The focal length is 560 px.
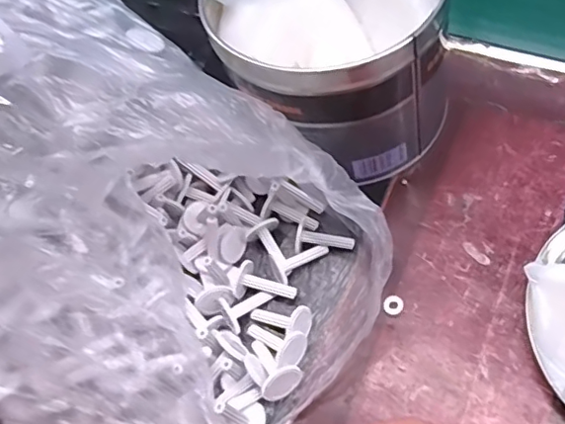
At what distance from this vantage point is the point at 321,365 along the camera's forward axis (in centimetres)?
28.5

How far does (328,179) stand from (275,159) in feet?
0.09

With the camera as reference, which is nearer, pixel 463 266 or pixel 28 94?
pixel 28 94

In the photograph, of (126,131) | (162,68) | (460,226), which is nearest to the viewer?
(126,131)

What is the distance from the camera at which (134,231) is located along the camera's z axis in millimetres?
302

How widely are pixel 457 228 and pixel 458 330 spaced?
59 mm

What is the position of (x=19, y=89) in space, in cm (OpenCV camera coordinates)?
(-11.0, -5.4, 26.7)

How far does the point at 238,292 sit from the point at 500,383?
14.5cm

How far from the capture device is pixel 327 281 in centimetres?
31.1

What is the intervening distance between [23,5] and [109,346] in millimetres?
176

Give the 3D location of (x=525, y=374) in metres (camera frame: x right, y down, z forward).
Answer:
(0.122, 0.081, 0.262)

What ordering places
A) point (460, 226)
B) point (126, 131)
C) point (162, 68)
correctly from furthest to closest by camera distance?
point (460, 226)
point (162, 68)
point (126, 131)

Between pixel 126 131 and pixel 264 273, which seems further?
pixel 264 273

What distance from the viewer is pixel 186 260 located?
1.074 ft

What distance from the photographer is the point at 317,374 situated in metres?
0.28

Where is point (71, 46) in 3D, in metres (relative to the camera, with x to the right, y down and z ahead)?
(-0.092, -0.076, 0.275)

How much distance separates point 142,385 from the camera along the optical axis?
28.4 centimetres

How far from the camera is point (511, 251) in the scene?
0.959ft

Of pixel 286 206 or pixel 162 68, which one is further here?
pixel 286 206

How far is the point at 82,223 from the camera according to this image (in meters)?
0.28

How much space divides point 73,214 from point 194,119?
0.07 m

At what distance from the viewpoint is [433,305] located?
0.29 metres

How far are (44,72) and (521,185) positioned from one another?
9.86 inches
